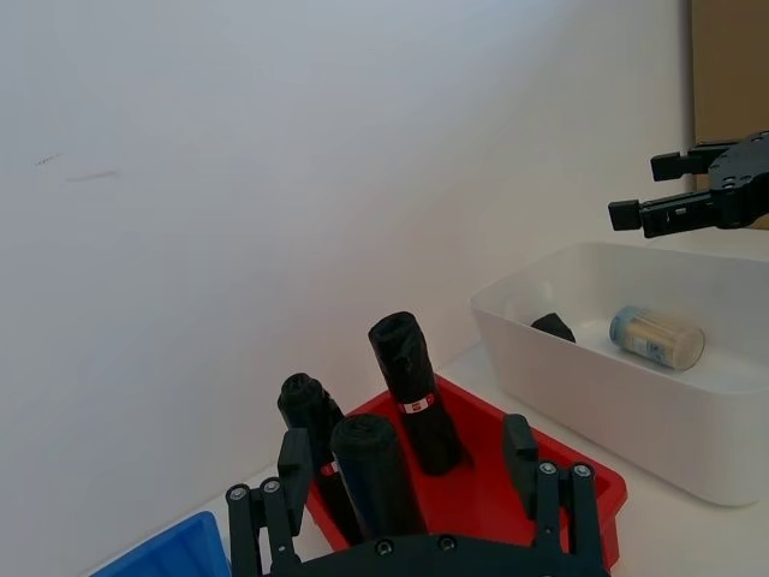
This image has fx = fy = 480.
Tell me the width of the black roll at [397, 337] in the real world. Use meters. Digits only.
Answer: 0.037
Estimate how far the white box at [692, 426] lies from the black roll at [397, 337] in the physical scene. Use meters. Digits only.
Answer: 0.219
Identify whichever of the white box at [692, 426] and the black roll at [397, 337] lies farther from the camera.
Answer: black roll
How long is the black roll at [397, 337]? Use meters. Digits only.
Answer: 0.157
